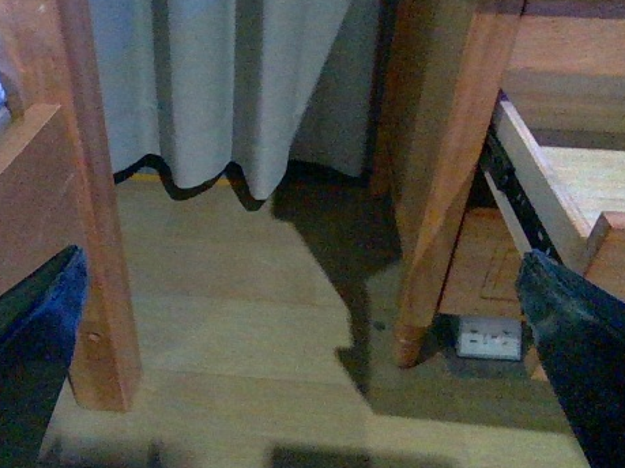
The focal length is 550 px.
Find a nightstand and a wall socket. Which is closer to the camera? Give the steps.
Nightstand: pixel (456, 94), depth ~ 46.2 cm
Wall socket: pixel (489, 338), depth ~ 68.5 cm
Depths: 46.2 < 68.5
Closer: nightstand
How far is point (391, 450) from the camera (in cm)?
58.9
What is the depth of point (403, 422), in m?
0.617
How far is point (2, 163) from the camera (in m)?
0.338
